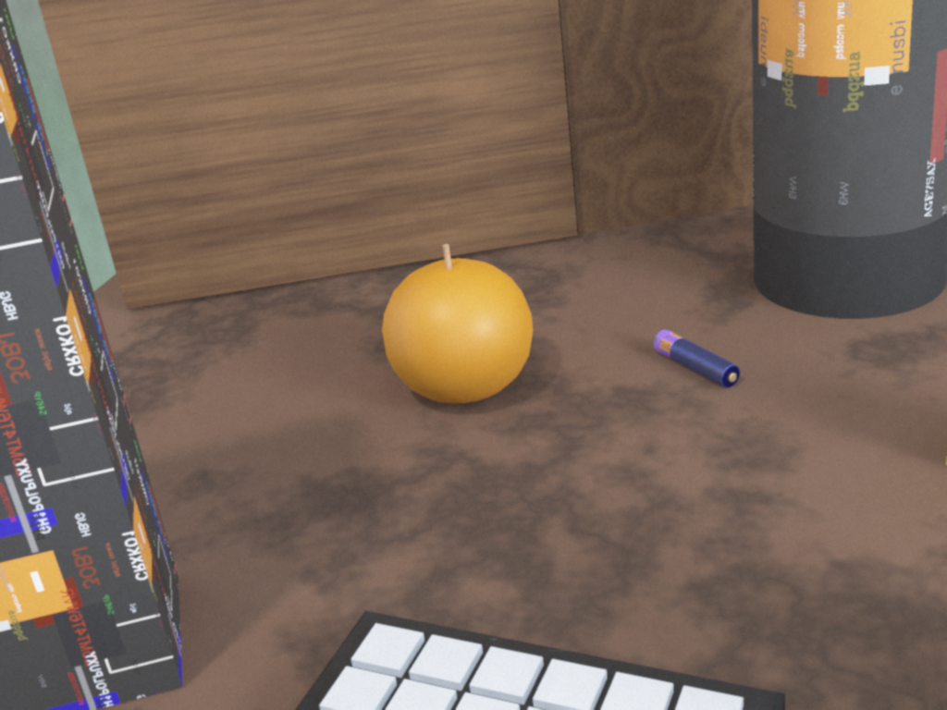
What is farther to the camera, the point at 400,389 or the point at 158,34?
the point at 158,34

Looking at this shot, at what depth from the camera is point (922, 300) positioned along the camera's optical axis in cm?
52.6

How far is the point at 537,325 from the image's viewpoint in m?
0.56

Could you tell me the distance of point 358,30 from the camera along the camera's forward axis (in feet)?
1.88

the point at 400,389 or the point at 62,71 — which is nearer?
the point at 400,389

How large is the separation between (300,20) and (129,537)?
31.5 centimetres

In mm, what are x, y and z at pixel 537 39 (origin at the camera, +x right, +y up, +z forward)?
(32, 158, 587)

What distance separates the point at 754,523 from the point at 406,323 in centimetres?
15.8

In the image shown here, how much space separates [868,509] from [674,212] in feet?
0.92

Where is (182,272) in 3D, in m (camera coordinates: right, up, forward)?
(-0.153, 0.044, 0.618)

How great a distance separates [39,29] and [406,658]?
2.555 feet

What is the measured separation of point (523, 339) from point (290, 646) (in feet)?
0.54

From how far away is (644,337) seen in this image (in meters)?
0.53

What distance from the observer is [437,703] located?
1.062ft

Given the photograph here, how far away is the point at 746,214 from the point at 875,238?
0.471 ft

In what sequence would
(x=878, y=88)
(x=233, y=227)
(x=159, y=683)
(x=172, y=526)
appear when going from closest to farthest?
1. (x=159, y=683)
2. (x=172, y=526)
3. (x=878, y=88)
4. (x=233, y=227)

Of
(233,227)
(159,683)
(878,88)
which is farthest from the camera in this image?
(233,227)

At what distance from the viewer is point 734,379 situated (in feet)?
1.58

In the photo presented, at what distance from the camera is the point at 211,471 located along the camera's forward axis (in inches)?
18.75

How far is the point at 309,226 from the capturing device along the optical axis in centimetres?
61.6

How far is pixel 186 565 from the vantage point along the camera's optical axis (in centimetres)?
42.2

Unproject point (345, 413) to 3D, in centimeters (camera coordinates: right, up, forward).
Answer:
(-5.5, -2.5, 50.4)

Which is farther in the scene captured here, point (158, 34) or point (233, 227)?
point (233, 227)
